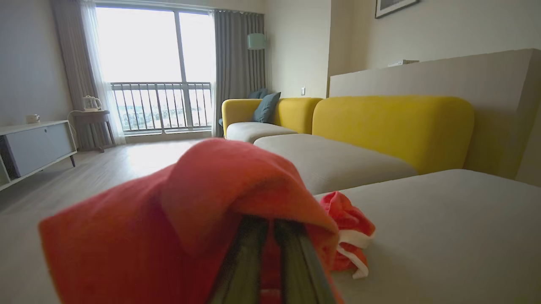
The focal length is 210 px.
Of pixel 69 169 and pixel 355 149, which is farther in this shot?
pixel 69 169

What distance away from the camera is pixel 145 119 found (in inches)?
134.65

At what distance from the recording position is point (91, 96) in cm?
285.2

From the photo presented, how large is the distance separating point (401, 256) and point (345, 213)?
16.2 centimetres

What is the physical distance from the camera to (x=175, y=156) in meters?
2.449

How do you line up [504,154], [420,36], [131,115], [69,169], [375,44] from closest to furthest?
[504,154], [420,36], [375,44], [69,169], [131,115]

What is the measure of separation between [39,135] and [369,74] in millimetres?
2677

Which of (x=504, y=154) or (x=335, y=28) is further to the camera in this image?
(x=335, y=28)

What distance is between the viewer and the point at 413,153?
97.9cm

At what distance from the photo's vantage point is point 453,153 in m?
0.881

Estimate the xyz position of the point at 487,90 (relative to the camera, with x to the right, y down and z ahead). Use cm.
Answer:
(94.4, -26.6, 86.6)

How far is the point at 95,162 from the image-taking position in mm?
2288

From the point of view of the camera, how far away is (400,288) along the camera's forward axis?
309 millimetres

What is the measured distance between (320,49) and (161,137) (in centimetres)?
272.1

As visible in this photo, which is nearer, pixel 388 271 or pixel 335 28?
pixel 388 271

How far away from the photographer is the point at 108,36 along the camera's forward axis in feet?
9.942

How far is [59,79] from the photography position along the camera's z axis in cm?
253.2

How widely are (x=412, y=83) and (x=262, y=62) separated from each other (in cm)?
274.0

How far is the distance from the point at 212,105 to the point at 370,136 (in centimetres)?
287.4

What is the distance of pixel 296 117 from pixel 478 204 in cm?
157.5

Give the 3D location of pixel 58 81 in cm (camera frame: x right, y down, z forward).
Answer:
(-264.4, -87.8, 249.4)

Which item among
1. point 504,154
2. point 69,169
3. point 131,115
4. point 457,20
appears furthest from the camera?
point 131,115

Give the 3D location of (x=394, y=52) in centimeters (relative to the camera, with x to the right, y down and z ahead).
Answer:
(96.5, -76.6, 158.5)
